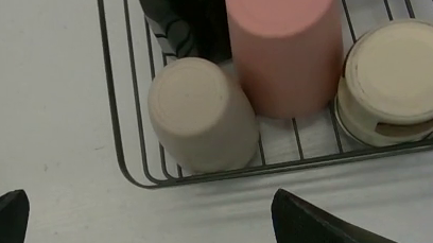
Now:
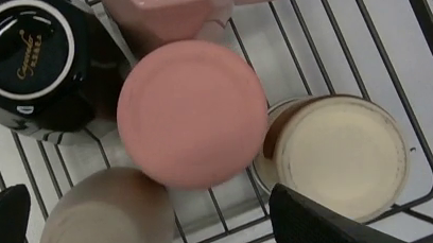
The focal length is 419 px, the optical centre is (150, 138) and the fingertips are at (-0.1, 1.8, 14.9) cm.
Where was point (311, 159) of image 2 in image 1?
[377, 62]
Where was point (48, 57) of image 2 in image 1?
out of view
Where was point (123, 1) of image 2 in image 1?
out of view
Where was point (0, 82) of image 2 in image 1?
out of view
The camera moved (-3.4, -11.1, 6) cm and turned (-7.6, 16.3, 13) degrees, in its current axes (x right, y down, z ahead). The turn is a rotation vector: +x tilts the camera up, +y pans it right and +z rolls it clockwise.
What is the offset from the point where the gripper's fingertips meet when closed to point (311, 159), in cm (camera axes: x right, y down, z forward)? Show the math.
Same point in image 1: (377, 62)
Lens distortion: small
With the camera's turn undone = (377, 62) rotated by (7.6, -16.3, -13) degrees = (220, -21)
Disparity in y = -21 − 159 = -180 px
Pixels from centre = -21 − 138 = -159 px
Depth = (focal length × move down − pixels from centre × move ahead) ÷ disparity = (419 × (-11.1) − (-159) × 6) ÷ (-180) = (-4650.9 − (-954)) ÷ (-180) = -3696.9 ÷ (-180) = 20.5 cm
Right of the camera = (x − centre x) × depth ÷ focal length = (311 − 150) × 20.5 ÷ 419 = 7.9 cm
Down from the camera = (y − centre y) × depth ÷ focal length = (159 − 138) × 20.5 ÷ 419 = 1.0 cm
Offset = (right, down, depth) − fingertips = (7.9, 1.0, 20.5) − (-0.1, 1.8, 14.9) = (8.0, -0.8, 5.6) cm
Between the fingers? no
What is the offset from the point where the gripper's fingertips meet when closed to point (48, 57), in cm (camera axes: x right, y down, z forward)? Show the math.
Same point in image 1: out of view, so can't triangulate
Depth ≈ 18.8 cm
Right of the camera = (x − centre x) × depth ÷ focal length = (48 − 150) × 18.8 ÷ 419 = -4.6 cm
Down from the camera = (y − centre y) × depth ÷ focal length = (57 − 138) × 18.8 ÷ 419 = -3.6 cm
Offset = (right, down, depth) − fingertips = (-4.6, -3.6, 18.8) − (-0.1, 1.8, 14.9) = (-4.5, -5.4, 3.9) cm
Between the fingers? no
